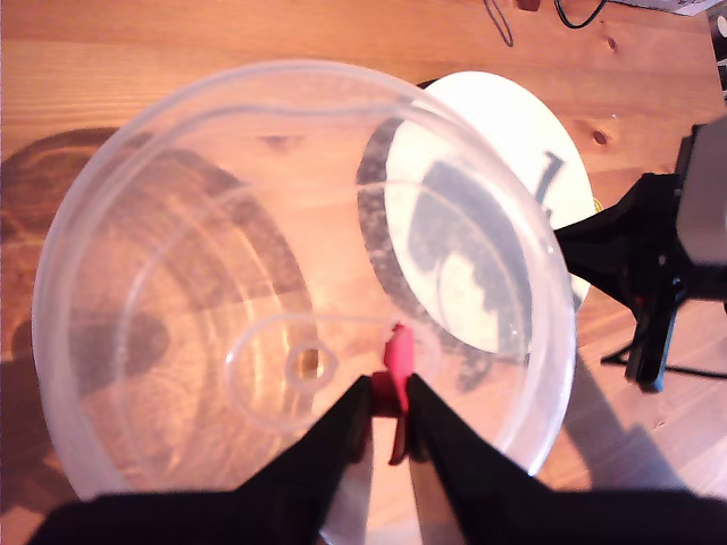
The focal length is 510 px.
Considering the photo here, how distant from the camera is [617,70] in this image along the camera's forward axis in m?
0.488

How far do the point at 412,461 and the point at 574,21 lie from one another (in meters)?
0.475

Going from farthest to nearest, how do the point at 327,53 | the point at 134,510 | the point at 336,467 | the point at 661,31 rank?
1. the point at 661,31
2. the point at 327,53
3. the point at 336,467
4. the point at 134,510

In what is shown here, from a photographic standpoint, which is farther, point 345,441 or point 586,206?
point 586,206

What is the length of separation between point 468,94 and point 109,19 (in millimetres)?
228

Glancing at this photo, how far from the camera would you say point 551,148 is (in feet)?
1.364

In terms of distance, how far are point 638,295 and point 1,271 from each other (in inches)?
12.78

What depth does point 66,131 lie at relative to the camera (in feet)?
0.810

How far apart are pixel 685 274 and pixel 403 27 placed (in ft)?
0.795

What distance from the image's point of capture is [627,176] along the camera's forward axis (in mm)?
477

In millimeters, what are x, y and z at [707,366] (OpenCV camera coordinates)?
(329, 83, 514)

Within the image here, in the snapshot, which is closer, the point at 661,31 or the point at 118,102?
the point at 118,102

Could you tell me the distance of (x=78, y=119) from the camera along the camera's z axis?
0.820 feet

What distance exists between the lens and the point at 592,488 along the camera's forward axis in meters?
0.410

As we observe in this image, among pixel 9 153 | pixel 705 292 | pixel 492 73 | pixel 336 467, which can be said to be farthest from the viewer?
pixel 492 73

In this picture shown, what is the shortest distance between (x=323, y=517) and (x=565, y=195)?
39.6cm

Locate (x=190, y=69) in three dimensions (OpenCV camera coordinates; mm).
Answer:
(-101, -116, 280)

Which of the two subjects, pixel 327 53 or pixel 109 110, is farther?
pixel 327 53

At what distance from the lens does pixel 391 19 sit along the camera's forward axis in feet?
1.166

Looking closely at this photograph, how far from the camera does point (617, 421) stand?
43.5cm

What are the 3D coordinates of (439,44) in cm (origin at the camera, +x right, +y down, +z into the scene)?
(4.6, -17.4, 37.6)

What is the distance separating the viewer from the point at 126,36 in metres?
0.265

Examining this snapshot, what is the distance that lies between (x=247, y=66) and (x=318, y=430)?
0.246m
